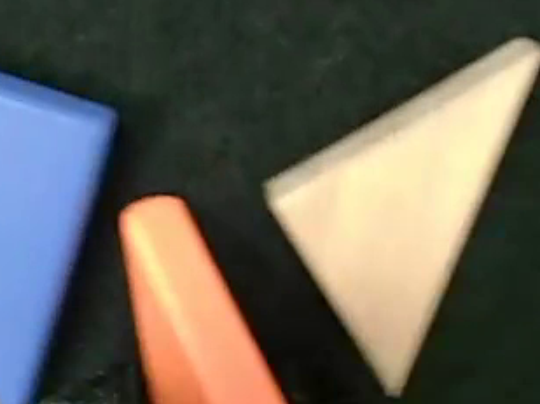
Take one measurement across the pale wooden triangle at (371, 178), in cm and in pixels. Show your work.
True size: about 2.1 cm
Opposite edges: (316, 155), (472, 221)
Apparent size = sqrt((472 - 316)^2 + (221 - 155)^2) = 169 px
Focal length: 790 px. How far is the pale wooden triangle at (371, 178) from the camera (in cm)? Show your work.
Depth = focal length * true size / apparent size = 790 * 2.1 / 169 = 9.8 cm
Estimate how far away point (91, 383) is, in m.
0.116
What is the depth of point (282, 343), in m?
0.117
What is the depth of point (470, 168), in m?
0.095
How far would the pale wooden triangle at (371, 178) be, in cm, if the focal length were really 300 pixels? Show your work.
Depth = focal length * true size / apparent size = 300 * 2.1 / 169 = 3.7 cm
